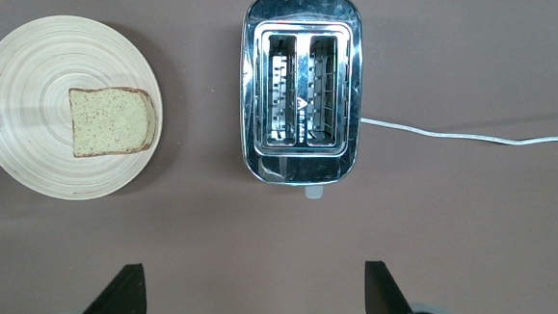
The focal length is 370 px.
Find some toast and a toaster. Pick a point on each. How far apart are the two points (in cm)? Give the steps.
Toast: pixel (111, 122), depth ≈ 60.6 cm
Toaster: pixel (301, 90), depth ≈ 47.8 cm
Difference across the image ≈ 30.5 cm
Depth difference = 60.6 - 47.8 = 12.8 cm
Straight-line distance = √(difference across the image² + depth difference²) = √(30.5² + 12.8²) = 33.1 cm
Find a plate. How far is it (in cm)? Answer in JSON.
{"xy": [26, 141], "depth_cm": 62.5}
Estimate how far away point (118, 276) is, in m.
0.137
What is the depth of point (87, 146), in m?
0.616
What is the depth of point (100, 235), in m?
0.674
